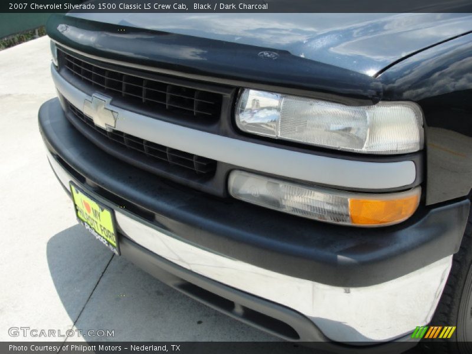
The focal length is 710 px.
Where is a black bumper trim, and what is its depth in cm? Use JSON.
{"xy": [260, 222], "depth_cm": 191.2}
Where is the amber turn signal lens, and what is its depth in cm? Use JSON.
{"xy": [383, 210], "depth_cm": 183.9}
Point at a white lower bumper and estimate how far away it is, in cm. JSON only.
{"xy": [304, 295], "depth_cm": 187.9}
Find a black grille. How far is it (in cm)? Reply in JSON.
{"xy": [146, 90], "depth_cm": 214.7}
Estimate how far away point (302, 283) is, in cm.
185.9
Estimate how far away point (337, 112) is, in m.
1.824
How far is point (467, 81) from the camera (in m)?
1.882
